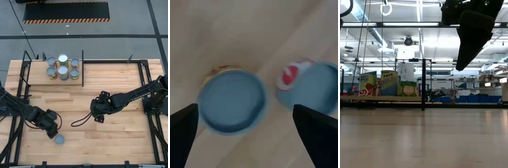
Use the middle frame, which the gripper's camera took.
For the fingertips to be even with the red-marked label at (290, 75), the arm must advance 6cm.
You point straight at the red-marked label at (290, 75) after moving 5cm to the right and 1cm up.
